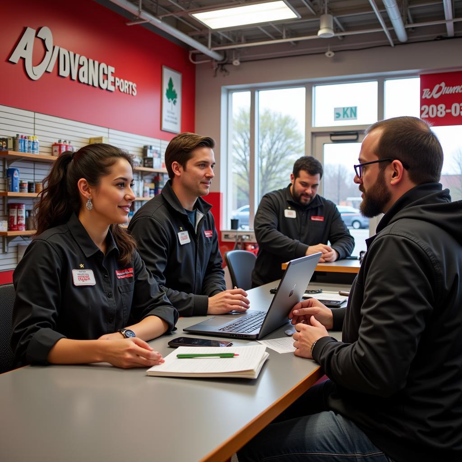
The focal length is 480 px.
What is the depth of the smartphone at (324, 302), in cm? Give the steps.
Edge pixels: (301, 298), (345, 302)
Physical size parallel to the image plane ≈ 22.3 cm
Apparent size = sqrt((345 - 301)^2 + (302 - 298)^2) = 44 px
Depth = focal length * physical size / apparent size = 480 * 22.3 / 44 = 243.3 cm
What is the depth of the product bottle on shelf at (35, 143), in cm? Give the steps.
Edge pixels: (35, 135), (35, 154)
Physical size parallel to the image plane ≈ 16.6 cm
Apparent size = 154 - 135 = 19 px
Depth = focal length * physical size / apparent size = 480 * 16.6 / 19 = 419.4 cm
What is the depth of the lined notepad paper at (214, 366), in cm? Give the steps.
Edge pixels: (147, 369), (261, 369)
Physical size parallel to the image plane ≈ 33.6 cm
Apparent size = 261 - 147 = 114 px
Depth = focal length * physical size / apparent size = 480 * 33.6 / 114 = 141.5 cm
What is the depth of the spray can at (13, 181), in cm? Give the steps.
Edge pixels: (13, 167), (13, 192)
Physical size parallel to the image plane ≈ 21.8 cm
Apparent size = 192 - 167 = 25 px
Depth = focal length * physical size / apparent size = 480 * 21.8 / 25 = 418.6 cm
